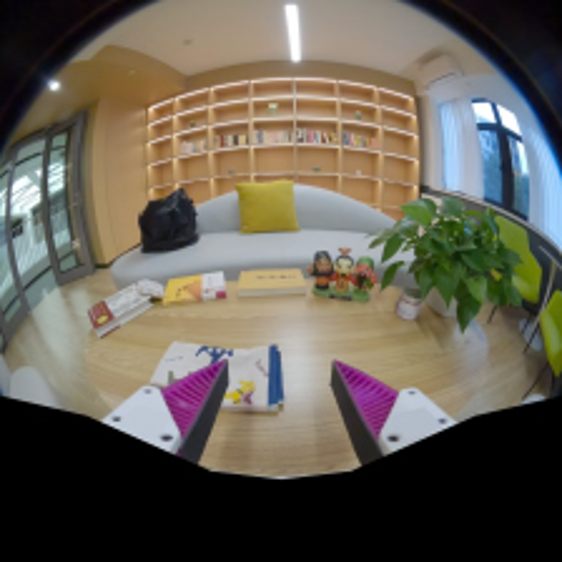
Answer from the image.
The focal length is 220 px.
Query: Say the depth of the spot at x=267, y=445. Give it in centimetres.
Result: 26 cm
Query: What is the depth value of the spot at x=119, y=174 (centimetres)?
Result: 190 cm
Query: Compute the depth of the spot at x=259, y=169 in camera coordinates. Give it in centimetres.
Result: 268 cm
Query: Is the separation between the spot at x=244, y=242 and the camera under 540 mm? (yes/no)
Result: no
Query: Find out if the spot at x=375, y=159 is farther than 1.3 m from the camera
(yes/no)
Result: yes
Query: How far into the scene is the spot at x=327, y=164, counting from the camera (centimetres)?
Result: 264 cm
